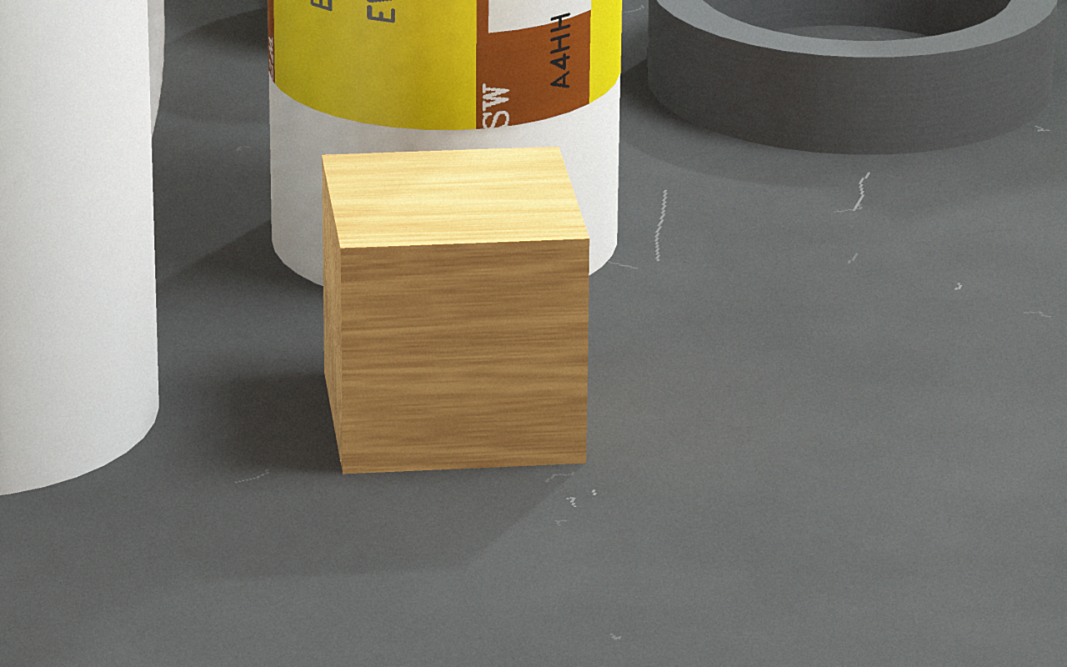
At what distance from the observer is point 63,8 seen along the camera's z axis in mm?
807

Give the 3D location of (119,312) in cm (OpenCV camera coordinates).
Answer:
(-8.0, -0.4, 84.3)

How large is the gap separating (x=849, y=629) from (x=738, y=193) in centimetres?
20.9

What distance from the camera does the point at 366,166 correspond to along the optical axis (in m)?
0.87

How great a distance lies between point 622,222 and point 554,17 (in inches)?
2.95

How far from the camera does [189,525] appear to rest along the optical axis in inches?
32.57

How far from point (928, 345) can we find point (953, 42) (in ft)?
0.40

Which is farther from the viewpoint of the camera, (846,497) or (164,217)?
(164,217)

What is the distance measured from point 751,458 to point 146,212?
128 mm

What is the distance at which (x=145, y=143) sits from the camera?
0.84 meters

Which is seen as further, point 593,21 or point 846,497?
point 593,21

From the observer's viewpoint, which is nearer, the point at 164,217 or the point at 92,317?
the point at 92,317

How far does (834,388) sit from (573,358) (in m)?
0.07

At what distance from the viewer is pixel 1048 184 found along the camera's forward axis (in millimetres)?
988

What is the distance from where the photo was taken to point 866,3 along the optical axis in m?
1.08

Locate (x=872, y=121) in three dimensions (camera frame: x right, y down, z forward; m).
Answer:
(0.078, -0.049, 1.001)

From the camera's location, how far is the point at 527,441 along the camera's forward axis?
850mm

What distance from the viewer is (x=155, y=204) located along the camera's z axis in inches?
38.29

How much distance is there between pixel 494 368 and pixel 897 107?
0.625ft

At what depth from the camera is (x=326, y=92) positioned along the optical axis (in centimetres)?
91.2

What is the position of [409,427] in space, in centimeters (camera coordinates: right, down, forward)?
(-2.4, 1.8, 84.6)
